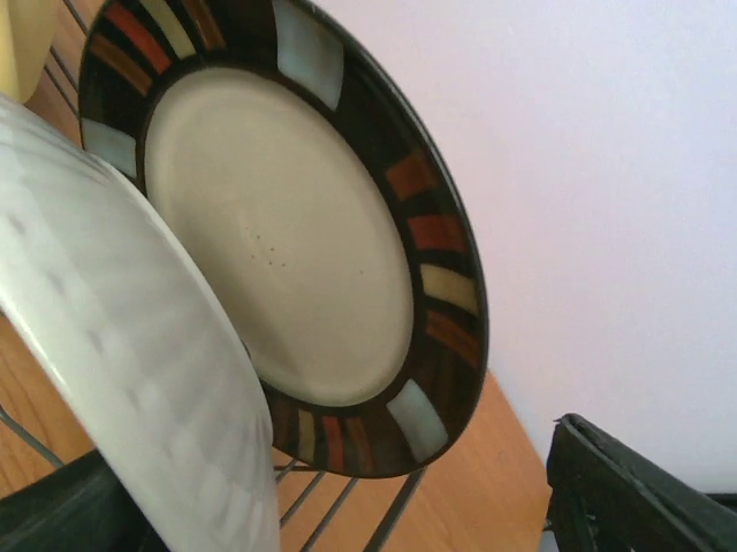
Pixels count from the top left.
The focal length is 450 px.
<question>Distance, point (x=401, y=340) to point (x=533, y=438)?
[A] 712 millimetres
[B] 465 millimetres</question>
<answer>B</answer>
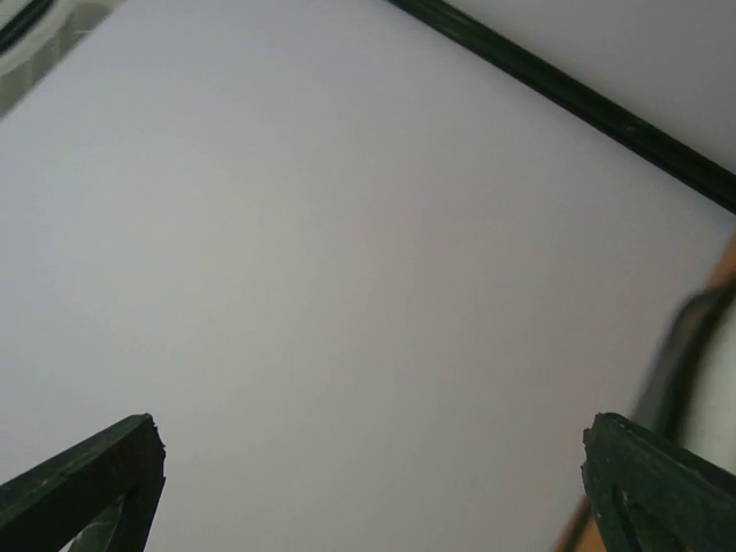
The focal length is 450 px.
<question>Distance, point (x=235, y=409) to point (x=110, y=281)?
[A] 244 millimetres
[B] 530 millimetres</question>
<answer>A</answer>
